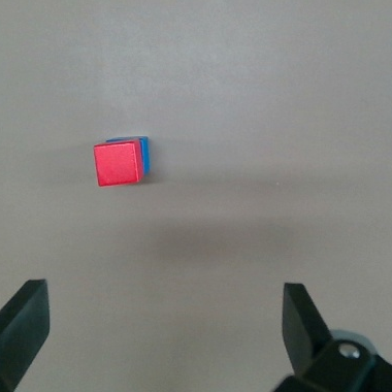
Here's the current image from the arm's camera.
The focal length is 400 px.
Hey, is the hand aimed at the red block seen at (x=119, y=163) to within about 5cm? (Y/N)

N

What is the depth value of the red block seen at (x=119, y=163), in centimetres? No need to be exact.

about 47cm

